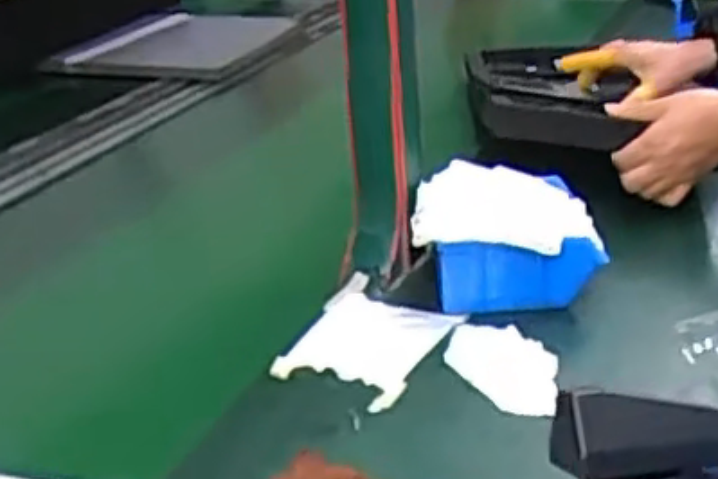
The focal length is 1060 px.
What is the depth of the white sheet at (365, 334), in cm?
77.6
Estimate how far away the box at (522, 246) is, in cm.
84.4
